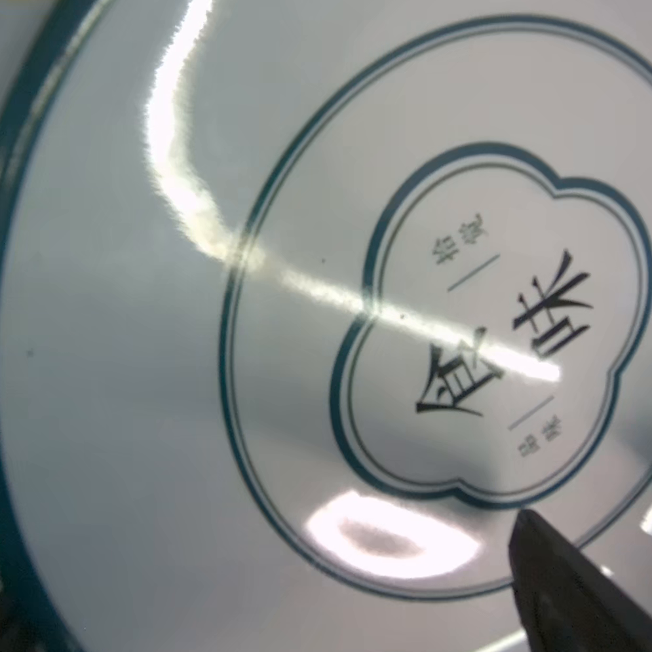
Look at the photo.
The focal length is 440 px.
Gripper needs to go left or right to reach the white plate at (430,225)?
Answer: right
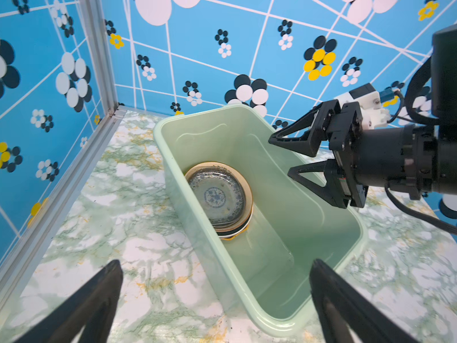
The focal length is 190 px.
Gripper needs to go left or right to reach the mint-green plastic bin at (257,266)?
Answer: right
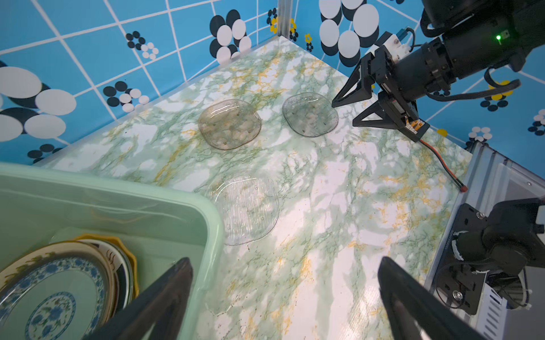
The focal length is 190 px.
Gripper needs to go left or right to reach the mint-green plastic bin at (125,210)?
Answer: left
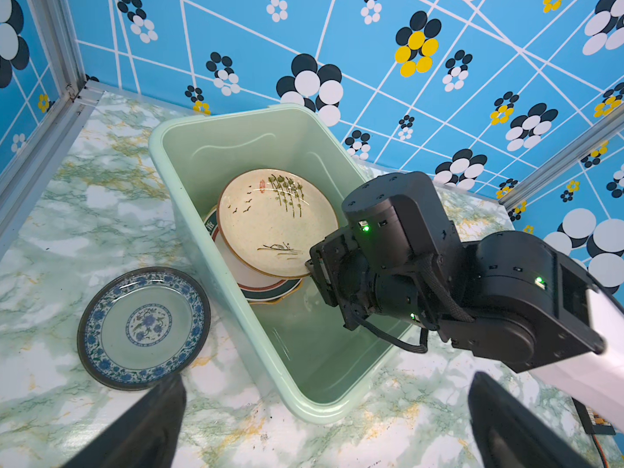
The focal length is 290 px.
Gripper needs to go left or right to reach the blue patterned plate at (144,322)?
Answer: left
